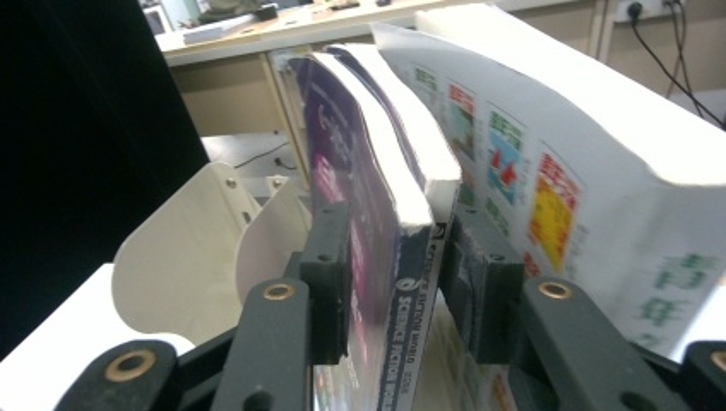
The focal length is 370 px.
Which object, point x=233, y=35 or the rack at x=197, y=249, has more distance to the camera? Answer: point x=233, y=35
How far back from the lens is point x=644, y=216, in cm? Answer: 6.4 centimetres
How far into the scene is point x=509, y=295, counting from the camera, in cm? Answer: 7.4 centimetres
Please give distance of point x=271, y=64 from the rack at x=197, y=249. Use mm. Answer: 1349 millimetres
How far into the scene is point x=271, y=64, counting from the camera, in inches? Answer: 58.7 inches
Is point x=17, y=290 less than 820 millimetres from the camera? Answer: nope
